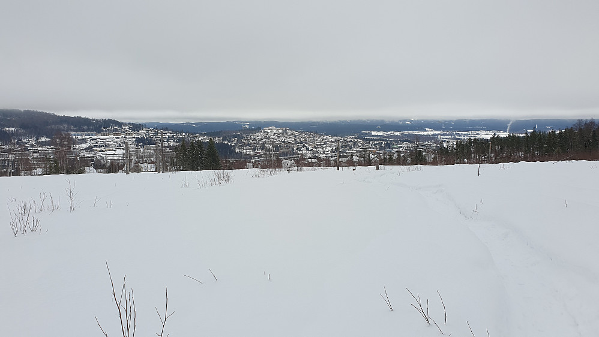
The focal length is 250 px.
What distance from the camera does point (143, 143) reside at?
60.5m

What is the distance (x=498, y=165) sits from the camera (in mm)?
12789

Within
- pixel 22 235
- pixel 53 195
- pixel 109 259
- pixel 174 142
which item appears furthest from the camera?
pixel 174 142

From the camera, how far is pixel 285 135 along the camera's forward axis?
71.9m

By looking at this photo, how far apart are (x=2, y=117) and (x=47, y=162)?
69.3m

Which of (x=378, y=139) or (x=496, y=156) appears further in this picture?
(x=378, y=139)

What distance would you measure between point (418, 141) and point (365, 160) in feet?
39.7

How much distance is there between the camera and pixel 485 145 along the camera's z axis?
4362cm

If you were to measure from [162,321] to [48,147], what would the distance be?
41693mm

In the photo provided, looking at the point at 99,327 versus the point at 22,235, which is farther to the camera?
the point at 22,235

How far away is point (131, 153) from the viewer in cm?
3114

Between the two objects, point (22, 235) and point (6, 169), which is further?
point (6, 169)

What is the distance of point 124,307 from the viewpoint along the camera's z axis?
71.9 inches

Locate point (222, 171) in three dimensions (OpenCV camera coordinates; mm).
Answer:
(-4039, 141, 12953)

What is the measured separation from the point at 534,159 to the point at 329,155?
26.2 meters

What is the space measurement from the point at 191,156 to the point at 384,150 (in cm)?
4011

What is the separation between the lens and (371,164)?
3481cm

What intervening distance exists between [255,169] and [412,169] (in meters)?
9.67

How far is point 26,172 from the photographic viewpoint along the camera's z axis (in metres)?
25.1

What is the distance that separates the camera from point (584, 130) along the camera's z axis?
40.6 m

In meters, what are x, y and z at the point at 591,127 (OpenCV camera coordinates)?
(49.62, -6.99, 42.03)

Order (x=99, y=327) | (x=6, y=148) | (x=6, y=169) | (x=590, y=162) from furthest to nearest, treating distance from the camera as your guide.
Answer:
(x=6, y=148) → (x=6, y=169) → (x=590, y=162) → (x=99, y=327)

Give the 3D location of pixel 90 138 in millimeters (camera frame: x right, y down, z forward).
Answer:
(-47385, -6866, 56031)
